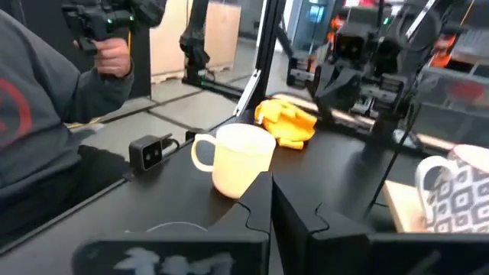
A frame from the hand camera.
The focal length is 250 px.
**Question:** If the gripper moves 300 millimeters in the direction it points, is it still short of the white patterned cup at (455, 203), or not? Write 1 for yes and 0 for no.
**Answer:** 0

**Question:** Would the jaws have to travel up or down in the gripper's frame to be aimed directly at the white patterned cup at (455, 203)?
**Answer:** Down

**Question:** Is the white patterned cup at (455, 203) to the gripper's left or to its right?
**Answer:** Right

